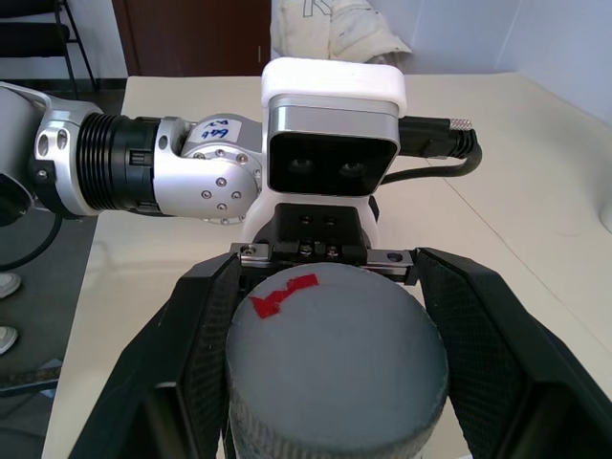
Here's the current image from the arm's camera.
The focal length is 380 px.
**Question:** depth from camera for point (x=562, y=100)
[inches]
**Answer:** Around 29.8 in.

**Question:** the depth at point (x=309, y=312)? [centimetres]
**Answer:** Around 8.3 cm.

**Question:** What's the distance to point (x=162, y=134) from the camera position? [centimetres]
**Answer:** Around 19.9 cm.

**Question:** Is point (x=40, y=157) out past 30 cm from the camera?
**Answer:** No.

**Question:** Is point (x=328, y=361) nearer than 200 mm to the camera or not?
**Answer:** Yes.

